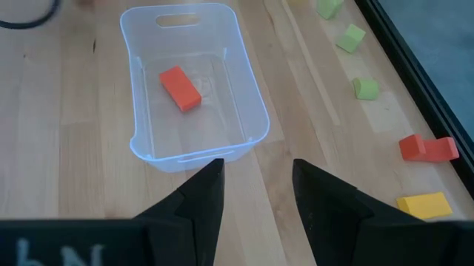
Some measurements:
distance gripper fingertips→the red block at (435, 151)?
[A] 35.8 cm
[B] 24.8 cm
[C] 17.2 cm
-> A
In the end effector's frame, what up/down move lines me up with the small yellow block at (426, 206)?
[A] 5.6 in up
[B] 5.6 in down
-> B
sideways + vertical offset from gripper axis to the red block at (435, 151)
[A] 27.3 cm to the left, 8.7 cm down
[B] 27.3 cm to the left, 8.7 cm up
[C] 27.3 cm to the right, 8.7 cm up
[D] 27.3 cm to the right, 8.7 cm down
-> D
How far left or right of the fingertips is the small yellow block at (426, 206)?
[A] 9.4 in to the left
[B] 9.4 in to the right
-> B
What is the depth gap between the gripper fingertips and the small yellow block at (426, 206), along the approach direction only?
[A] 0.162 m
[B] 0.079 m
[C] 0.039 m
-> A
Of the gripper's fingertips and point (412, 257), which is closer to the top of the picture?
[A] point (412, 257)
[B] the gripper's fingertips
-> B
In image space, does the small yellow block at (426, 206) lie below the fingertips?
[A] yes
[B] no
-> A
